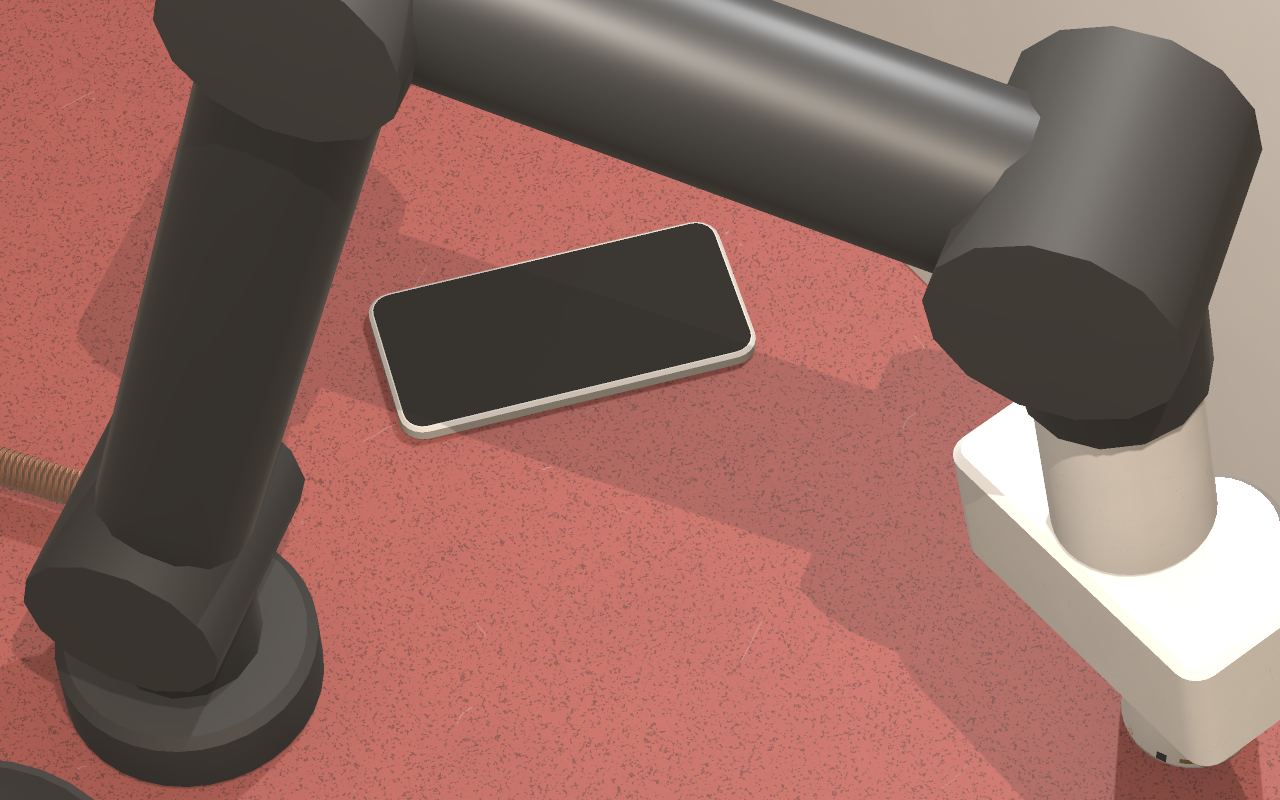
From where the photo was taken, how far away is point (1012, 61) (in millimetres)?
1915

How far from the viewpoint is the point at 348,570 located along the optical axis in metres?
1.671

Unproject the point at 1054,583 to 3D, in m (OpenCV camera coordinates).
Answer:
(0.135, 0.060, 1.336)

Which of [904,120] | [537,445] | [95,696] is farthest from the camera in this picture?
[537,445]

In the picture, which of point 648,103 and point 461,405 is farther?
point 461,405

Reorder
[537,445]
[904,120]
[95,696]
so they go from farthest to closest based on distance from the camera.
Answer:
[537,445], [95,696], [904,120]

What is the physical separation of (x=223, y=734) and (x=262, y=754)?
0.085 feet

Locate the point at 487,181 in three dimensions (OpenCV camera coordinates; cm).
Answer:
(-6.6, -9.5, 178.6)

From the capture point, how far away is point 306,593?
5.336ft

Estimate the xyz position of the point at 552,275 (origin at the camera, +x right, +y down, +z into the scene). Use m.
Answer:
(-0.037, -0.053, 1.745)

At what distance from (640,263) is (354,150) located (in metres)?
0.466

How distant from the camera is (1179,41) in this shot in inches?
70.04

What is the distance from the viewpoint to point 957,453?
1353 millimetres

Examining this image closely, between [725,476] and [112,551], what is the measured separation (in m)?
0.293

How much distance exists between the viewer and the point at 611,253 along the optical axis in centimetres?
175.1

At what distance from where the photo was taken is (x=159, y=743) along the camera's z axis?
158.8 cm

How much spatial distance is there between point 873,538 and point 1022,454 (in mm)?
332

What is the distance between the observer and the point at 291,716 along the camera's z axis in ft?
5.275

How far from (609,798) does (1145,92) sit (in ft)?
1.665

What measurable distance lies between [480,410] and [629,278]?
9.1cm

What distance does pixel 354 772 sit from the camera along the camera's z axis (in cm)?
161.6
